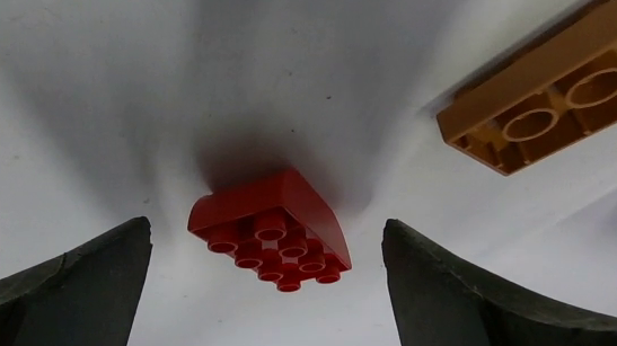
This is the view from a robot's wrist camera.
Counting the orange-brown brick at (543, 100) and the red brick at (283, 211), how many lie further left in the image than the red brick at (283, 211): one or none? none
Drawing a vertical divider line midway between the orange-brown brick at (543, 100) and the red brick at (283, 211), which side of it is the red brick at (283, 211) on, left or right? left
